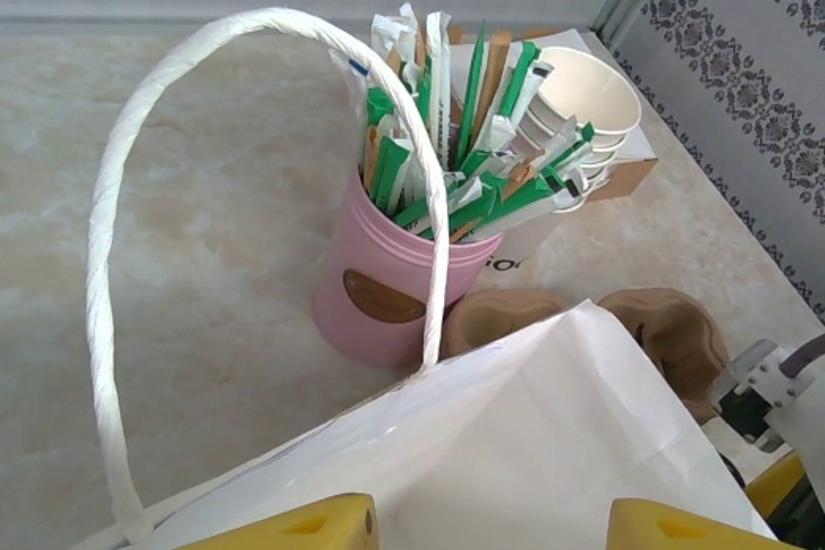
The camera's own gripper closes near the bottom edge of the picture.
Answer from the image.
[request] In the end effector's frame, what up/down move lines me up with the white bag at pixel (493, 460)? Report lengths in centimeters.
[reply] 12.7 centimeters down
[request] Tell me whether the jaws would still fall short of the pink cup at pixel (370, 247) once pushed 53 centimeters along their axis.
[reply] Nope
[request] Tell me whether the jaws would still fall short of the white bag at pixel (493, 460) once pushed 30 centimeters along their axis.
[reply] Nope
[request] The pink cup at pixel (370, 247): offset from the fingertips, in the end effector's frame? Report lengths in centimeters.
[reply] 7.3 centimeters to the left, then 6.2 centimeters down, then 27.5 centimeters forward
